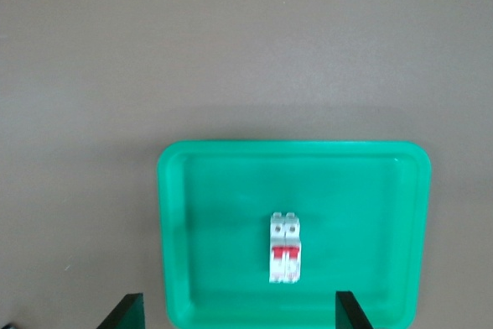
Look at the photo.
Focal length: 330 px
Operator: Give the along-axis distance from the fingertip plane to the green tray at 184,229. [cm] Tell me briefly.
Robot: Roughly 27.1 centimeters.
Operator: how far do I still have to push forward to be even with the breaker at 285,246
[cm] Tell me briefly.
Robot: The breaker at 285,246 is 20.5 centimeters ahead.
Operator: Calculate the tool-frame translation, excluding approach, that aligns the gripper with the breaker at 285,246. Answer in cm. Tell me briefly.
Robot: Shift 4.1 centimeters to the right and 4.1 centimeters down.
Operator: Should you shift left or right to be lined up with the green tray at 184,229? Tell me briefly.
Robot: My answer: left.
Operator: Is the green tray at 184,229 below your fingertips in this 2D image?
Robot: No.
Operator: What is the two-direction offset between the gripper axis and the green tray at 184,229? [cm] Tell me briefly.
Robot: You'd move 8.9 centimeters to the left and 3.9 centimeters down.
